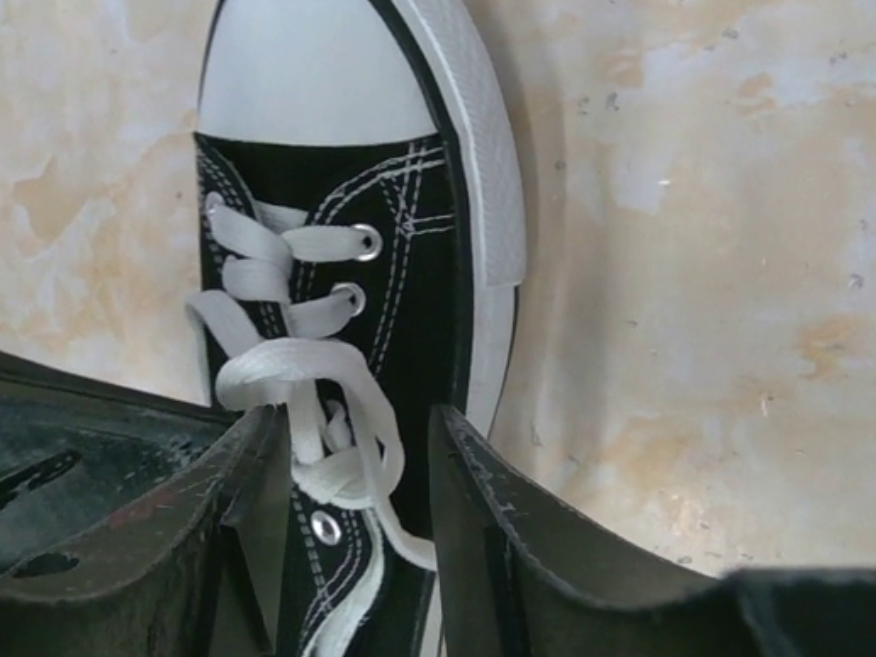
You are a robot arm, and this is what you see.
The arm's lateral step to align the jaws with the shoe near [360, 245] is 1 mm to the right.
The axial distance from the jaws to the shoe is 48 mm.
